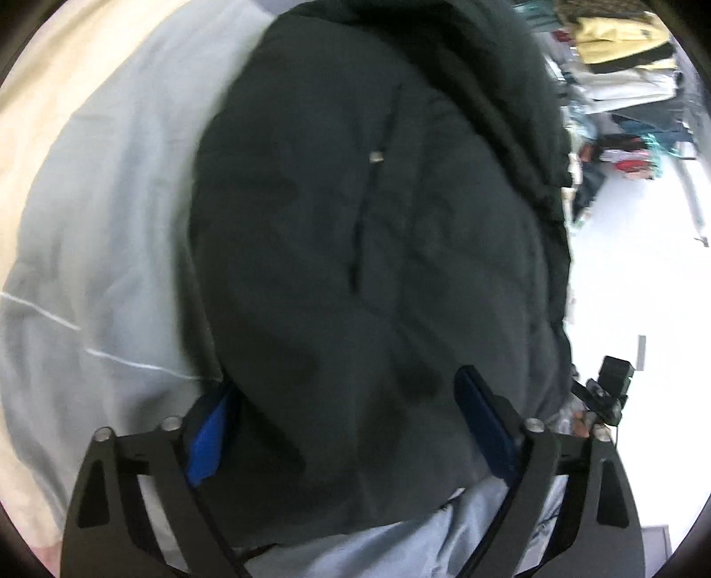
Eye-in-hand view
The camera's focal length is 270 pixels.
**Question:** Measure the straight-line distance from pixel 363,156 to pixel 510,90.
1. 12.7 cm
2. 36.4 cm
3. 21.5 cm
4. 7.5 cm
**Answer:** 3

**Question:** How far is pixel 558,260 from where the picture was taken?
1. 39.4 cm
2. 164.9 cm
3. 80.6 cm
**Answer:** 1

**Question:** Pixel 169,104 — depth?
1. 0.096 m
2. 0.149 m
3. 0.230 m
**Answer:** 1

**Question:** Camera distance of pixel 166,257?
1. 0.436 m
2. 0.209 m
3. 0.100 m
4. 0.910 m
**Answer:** 3

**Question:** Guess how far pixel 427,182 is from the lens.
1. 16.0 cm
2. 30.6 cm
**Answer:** 1

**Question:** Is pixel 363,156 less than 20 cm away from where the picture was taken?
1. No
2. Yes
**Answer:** 2

